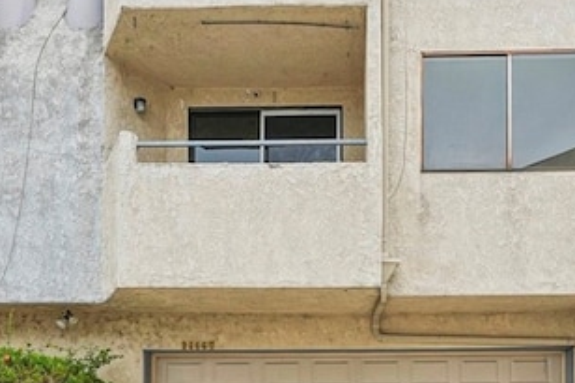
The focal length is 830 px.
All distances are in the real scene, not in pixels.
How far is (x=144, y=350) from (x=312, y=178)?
3177 mm

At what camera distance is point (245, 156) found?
9.79 meters

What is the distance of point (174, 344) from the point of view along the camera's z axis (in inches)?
372

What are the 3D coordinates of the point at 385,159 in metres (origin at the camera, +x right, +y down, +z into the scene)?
(0.96, -0.31, 8.01)

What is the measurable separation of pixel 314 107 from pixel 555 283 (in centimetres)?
358

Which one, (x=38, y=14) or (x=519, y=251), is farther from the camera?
(x=38, y=14)

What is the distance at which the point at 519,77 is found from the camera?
806cm

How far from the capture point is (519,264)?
783 centimetres

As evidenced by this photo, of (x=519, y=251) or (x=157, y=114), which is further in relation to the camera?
(x=157, y=114)

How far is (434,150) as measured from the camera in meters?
8.09

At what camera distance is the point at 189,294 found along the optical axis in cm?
813

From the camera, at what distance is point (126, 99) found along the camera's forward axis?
9340 millimetres

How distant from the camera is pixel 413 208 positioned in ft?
26.2

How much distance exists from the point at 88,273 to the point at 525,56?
5.02 m

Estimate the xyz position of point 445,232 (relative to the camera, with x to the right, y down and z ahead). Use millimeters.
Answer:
(1534, 399, 7936)

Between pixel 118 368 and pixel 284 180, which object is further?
pixel 118 368

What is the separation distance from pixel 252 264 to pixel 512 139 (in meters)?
2.82

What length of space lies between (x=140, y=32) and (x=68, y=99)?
1.18 meters

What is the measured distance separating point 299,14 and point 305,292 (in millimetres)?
2697

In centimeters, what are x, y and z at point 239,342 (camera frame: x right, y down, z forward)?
(-53, 171, 939)

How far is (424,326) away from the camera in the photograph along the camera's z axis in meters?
9.13
